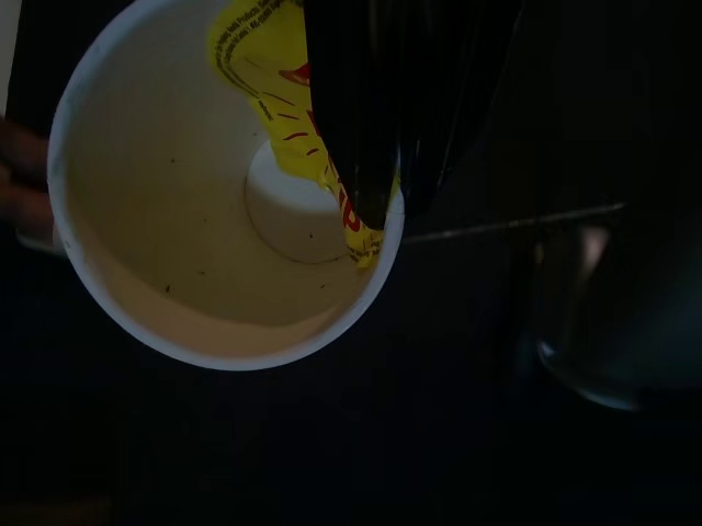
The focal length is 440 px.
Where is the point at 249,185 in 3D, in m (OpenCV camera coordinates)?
(-0.042, -0.035, 0.178)

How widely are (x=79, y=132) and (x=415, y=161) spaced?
7.8 centimetres

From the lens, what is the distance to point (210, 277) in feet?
0.474

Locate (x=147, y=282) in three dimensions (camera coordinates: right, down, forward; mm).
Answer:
(-57, 3, 121)

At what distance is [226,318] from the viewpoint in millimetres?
131

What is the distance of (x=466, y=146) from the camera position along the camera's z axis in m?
0.074

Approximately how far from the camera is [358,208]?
87 millimetres

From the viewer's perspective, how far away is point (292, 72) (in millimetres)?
101

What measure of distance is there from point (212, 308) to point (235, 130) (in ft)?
0.214

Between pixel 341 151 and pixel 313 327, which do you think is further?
pixel 313 327

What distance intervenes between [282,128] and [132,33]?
0.153 ft

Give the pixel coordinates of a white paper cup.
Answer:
(187, 274)

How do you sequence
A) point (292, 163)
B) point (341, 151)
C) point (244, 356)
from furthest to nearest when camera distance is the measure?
point (292, 163)
point (244, 356)
point (341, 151)

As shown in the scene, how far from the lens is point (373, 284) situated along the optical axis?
9.7cm

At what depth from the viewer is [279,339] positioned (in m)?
0.116

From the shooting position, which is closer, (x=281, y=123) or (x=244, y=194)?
(x=281, y=123)

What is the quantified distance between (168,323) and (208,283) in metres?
0.031

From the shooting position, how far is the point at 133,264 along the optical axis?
119 mm
